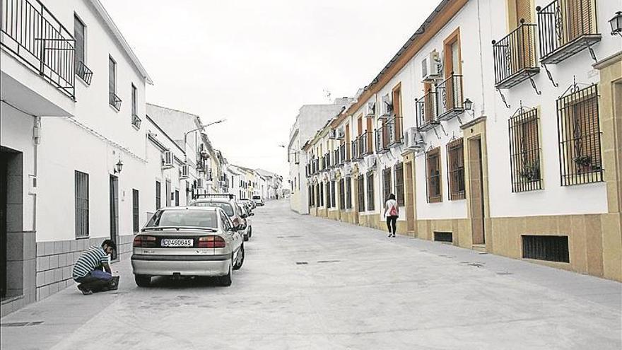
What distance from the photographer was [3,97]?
26.7ft

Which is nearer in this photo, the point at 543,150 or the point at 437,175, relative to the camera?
the point at 543,150

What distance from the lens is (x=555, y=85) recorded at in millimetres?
11625

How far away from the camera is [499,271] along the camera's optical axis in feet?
38.7

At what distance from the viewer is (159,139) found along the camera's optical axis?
2534 centimetres

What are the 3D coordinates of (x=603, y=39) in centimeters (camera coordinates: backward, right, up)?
(-998, 484, 223)

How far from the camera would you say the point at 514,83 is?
1312 centimetres

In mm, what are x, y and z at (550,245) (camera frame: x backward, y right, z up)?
(-12188, 4827, -1412)

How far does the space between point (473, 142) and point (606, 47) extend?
6597 millimetres

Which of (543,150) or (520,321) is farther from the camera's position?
(543,150)

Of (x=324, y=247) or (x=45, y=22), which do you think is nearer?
(x=45, y=22)

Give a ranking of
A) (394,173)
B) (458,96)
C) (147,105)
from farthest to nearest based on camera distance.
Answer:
(147,105)
(394,173)
(458,96)

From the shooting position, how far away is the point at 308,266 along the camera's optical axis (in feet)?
45.1

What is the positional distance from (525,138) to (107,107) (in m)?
9.76

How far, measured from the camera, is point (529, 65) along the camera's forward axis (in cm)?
1255

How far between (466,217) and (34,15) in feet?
39.1

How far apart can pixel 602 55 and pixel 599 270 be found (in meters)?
3.62

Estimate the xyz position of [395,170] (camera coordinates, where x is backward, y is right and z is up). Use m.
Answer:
(-24.42, 3.41, 0.17)

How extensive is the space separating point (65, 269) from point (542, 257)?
9.32 metres

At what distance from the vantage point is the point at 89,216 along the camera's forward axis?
1281 centimetres

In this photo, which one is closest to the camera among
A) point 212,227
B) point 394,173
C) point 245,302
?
point 245,302

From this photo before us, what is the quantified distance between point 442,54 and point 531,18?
582cm

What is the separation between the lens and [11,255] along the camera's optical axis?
880 centimetres
